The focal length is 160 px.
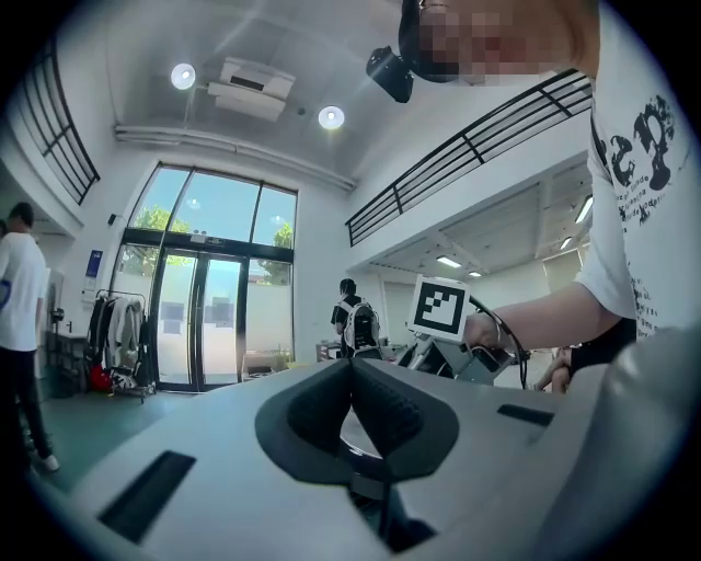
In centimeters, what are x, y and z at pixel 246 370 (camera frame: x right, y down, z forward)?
(-185.4, 160.6, 243.6)

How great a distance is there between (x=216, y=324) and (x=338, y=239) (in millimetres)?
3676

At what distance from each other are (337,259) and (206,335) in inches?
141.30

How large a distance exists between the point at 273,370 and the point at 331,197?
4.800 m

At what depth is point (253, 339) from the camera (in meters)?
3.148

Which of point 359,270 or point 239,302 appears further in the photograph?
point 359,270

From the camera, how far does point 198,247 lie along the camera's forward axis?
2838mm

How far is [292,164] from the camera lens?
155.08 inches

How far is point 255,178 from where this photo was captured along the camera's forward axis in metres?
3.804

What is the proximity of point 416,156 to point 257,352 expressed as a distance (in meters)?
5.665

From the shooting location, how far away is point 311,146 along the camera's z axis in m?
4.009

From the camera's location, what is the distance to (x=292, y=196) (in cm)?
437.8

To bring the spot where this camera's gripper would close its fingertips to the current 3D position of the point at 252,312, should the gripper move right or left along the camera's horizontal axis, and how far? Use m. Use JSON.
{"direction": "left", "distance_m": 2.171}

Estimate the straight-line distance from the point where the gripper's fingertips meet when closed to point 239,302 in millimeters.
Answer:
3939

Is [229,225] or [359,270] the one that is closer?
[229,225]

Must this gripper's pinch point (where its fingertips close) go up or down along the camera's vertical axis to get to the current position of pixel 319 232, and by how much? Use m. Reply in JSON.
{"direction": "up", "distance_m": 1.333}

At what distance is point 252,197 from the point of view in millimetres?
3725

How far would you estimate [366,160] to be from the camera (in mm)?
4571

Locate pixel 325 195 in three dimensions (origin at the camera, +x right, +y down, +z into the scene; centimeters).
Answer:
(-77.7, -259.1, 466.3)

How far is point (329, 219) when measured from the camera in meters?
4.537

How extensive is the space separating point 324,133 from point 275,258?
374.5 centimetres

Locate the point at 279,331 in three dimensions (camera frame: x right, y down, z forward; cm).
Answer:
(-162.3, 115.4, 349.0)

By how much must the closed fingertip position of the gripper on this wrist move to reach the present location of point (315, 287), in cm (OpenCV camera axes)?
(-85.5, 11.3, 377.8)

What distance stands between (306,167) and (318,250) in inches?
99.29

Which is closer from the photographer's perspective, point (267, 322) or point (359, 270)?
point (267, 322)
